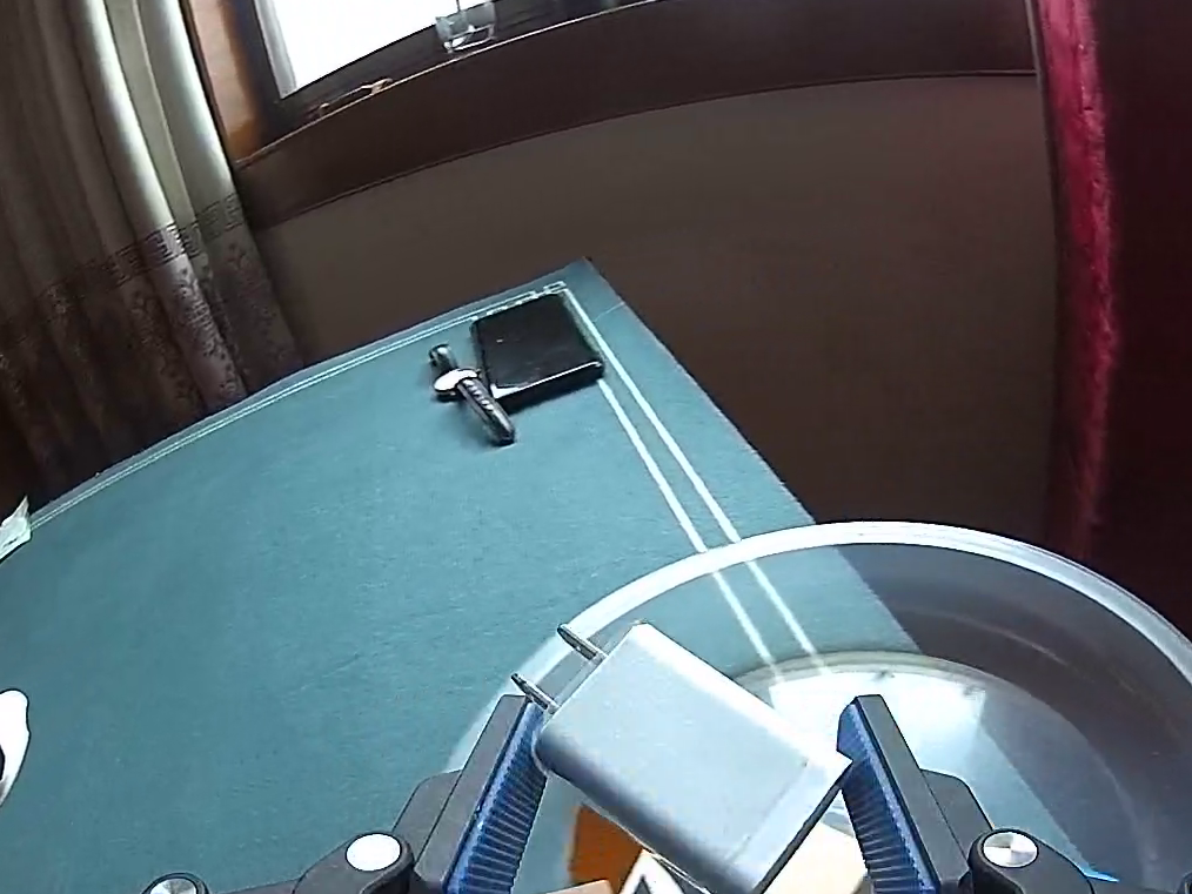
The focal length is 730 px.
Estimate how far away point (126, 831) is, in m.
0.223
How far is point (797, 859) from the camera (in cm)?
15.7
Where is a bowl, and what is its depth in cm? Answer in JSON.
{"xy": [1023, 674], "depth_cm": 21.3}
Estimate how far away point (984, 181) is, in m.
0.585
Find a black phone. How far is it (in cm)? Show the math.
Position in the image: (533, 345)
Opposite edges: (481, 368), (583, 332)
Size in the image = √((583 - 481)² + (368 - 332)²) = 108 px
Real size ≈ 7.4 cm
Depth = focal length · real size / size in the image = 730 · 7.4 / 108 = 50.0 cm
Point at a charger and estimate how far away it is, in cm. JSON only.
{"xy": [664, 744], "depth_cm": 10.6}
